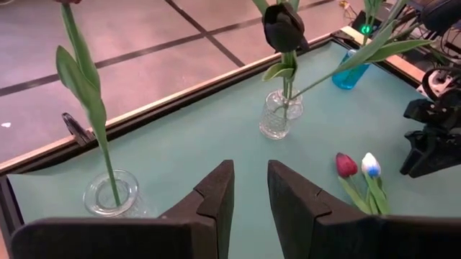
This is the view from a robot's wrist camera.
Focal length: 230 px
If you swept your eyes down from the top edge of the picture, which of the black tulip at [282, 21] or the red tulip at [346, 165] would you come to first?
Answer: the black tulip
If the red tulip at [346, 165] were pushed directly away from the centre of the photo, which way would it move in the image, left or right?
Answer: right
